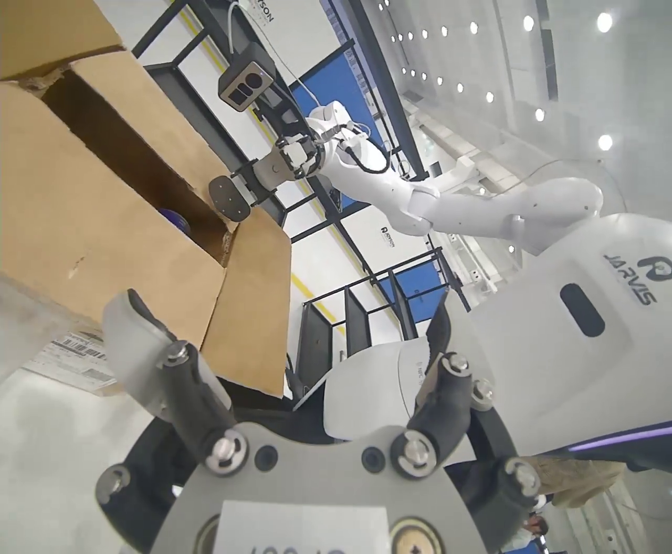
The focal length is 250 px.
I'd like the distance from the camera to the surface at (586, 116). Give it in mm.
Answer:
3193 mm
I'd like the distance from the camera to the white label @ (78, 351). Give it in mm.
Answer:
201 mm
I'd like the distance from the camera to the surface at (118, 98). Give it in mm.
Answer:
242 mm
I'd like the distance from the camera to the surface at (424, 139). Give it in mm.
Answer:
4972 mm
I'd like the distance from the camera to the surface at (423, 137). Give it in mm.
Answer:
4969 mm
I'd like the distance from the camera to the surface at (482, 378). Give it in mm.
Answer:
81 mm
